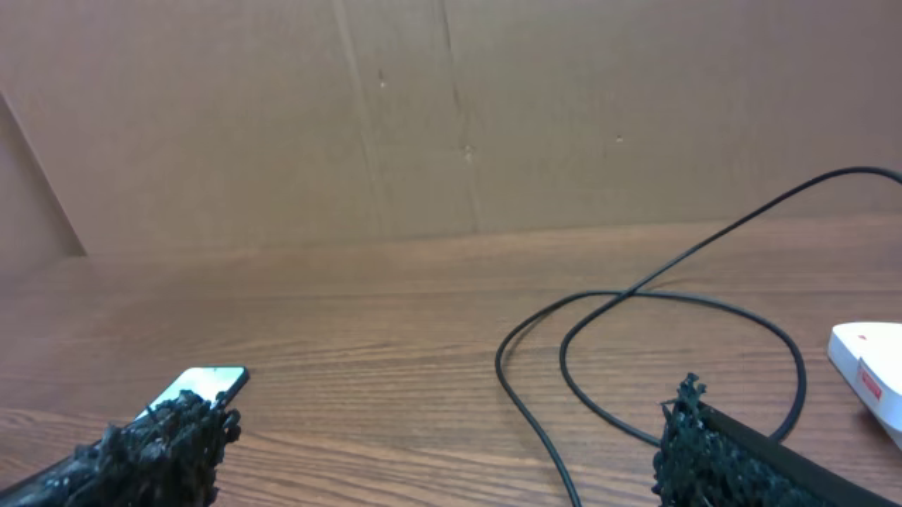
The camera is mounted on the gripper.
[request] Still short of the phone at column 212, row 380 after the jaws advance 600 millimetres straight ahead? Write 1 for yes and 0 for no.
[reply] 0
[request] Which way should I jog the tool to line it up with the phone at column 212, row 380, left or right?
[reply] Left.
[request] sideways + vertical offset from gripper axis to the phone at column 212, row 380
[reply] Left by 225 millimetres, down by 220 millimetres.
